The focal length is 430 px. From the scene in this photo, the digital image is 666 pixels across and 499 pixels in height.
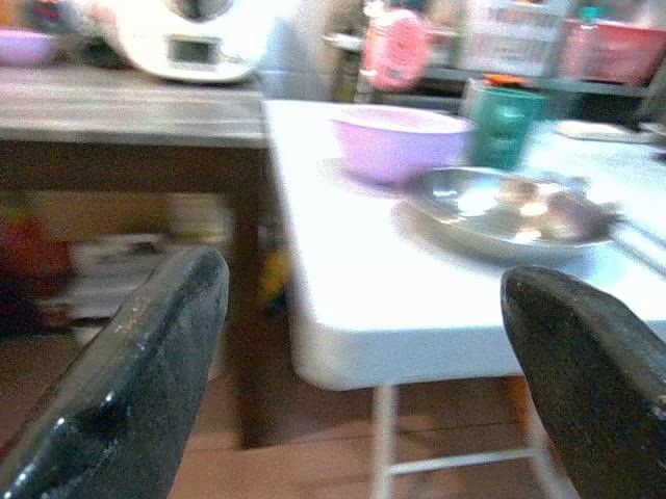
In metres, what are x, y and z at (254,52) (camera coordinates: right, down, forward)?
(-0.174, -0.415, 0.890)

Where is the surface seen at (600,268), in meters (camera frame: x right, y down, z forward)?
(0.194, 0.014, 0.311)

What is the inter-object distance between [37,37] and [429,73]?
835 mm

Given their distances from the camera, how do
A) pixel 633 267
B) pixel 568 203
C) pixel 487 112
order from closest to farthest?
pixel 633 267 → pixel 568 203 → pixel 487 112

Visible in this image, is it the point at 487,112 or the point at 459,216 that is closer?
the point at 459,216

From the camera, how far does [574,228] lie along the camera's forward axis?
343 millimetres

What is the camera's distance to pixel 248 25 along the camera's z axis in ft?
2.965

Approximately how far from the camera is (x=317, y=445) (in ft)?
3.148

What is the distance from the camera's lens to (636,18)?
101.3 cm

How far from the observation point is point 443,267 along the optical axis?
0.960 ft

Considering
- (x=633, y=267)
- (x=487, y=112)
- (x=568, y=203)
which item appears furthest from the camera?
(x=487, y=112)

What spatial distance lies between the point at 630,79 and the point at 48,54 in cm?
133.4

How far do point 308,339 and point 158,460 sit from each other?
0.646 ft

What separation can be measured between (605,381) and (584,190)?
1.436 feet

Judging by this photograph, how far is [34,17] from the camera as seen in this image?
97.2 centimetres

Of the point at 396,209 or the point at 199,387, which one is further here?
the point at 396,209

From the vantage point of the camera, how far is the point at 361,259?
0.294 m

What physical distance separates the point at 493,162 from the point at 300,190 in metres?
0.219

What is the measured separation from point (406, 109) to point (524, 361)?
0.462 metres

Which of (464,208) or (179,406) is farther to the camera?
(464,208)

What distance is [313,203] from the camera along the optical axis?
38.6cm

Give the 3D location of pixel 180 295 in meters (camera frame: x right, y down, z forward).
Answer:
(-0.028, 0.008, 0.075)

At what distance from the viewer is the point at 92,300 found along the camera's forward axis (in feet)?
3.051
